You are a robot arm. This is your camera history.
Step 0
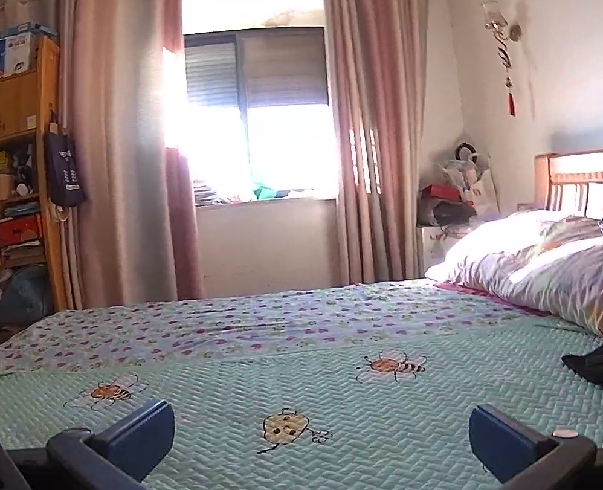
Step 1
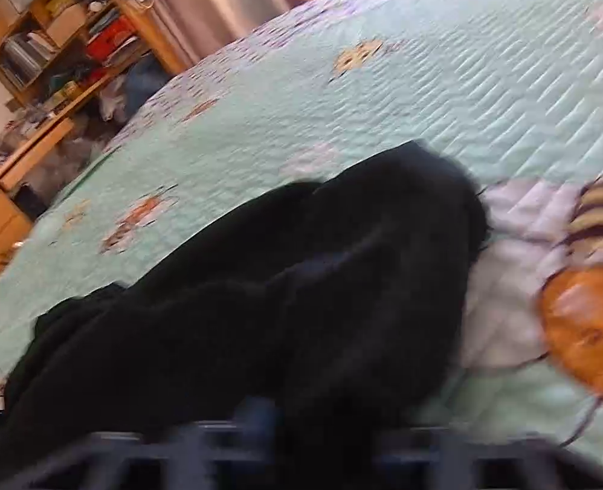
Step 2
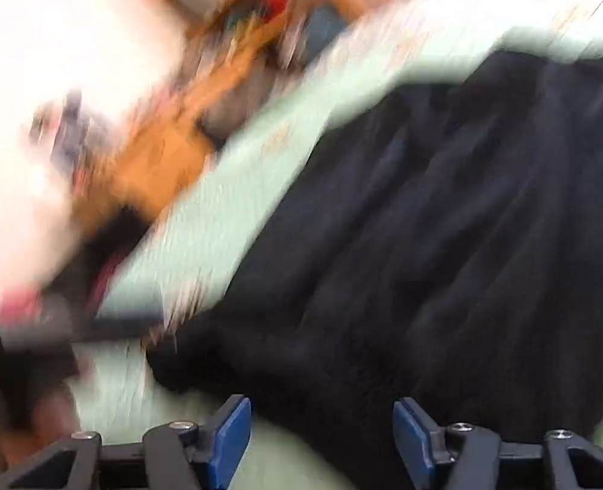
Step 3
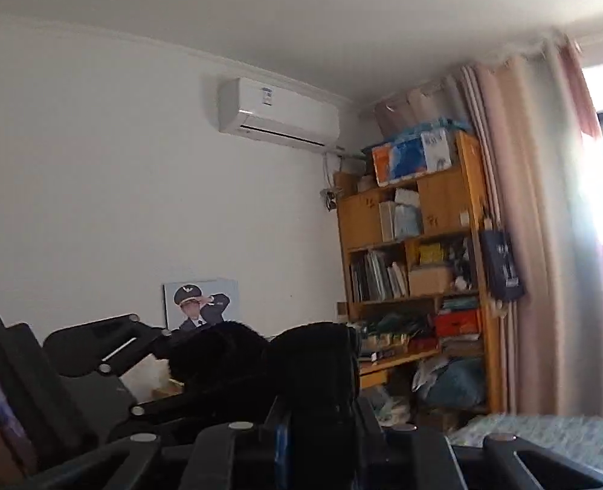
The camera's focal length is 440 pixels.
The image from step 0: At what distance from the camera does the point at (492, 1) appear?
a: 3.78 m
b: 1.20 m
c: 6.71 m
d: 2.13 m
d
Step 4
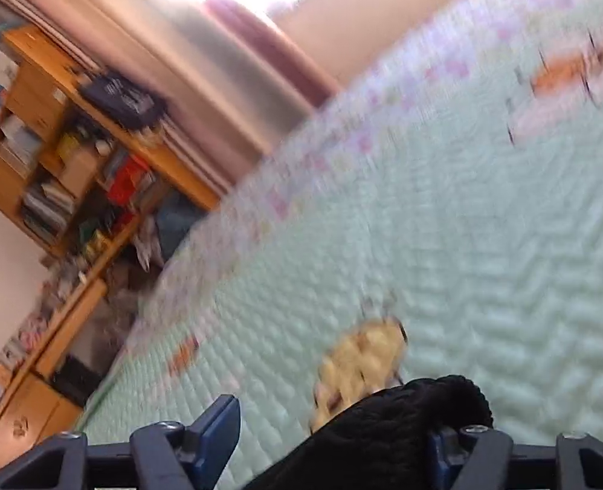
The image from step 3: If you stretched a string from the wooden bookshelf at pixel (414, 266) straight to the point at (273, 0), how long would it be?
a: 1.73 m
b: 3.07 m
a
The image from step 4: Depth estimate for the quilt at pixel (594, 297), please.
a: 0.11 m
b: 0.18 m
b
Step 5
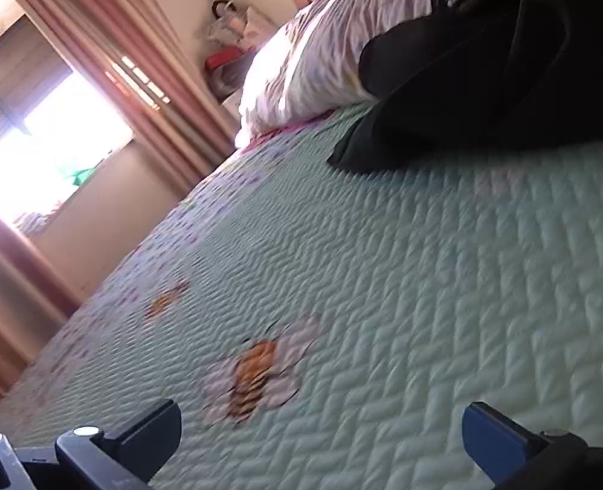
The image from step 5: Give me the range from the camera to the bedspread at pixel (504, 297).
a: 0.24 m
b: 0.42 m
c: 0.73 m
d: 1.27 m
a
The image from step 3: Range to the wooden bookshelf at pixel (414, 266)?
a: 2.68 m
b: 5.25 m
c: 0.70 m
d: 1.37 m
a
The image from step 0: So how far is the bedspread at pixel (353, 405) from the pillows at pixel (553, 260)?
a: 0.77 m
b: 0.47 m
a
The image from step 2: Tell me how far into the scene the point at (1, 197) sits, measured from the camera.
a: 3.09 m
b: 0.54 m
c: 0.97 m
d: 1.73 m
d
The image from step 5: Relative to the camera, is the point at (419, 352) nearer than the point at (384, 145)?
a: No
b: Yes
b
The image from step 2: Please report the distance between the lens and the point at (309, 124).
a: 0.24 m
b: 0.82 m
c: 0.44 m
b
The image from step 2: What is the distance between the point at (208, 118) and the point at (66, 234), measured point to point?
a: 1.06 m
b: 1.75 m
a
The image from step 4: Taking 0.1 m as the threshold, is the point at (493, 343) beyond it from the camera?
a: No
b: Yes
b
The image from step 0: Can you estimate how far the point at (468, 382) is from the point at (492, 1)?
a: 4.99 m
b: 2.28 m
b
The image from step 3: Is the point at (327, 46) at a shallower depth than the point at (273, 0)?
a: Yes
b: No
b
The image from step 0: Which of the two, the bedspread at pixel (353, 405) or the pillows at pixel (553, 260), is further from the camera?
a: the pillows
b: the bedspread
a
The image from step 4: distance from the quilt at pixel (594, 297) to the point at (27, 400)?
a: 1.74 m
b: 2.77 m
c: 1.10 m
a
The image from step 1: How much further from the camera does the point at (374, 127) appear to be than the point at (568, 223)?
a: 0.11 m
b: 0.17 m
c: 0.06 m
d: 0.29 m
b
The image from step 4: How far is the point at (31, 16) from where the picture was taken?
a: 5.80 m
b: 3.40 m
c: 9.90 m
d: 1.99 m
d
